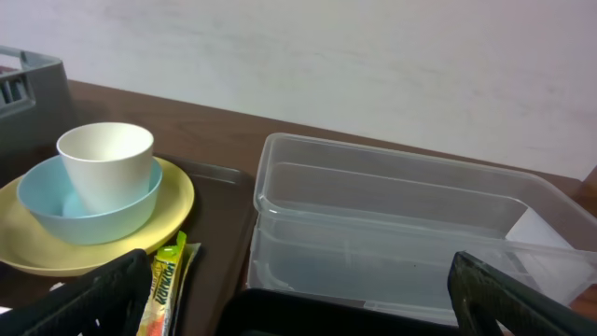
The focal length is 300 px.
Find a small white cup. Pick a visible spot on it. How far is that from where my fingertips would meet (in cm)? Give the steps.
Where the fingertips would meet: pixel (295, 278), depth ≈ 9.5 cm
Small white cup: pixel (104, 148), depth ≈ 29.6 cm
Ahead = object depth - fingertip depth = 29.6 - 9.5 = 20.1 cm
Right of the fingertips ≈ -18.8 cm
Down from the fingertips ≈ -5.3 cm
Distance = √(ahead² + right² + down²) = √(20.1² + (-18.8)² + (-5.3)²) = 28.0 cm
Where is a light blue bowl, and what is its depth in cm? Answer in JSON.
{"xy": [47, 194], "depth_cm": 28.5}
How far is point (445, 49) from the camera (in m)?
0.528
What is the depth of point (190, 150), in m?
0.470
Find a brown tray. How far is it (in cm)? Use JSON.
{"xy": [220, 219], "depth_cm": 34.5}
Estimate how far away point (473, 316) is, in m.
0.081
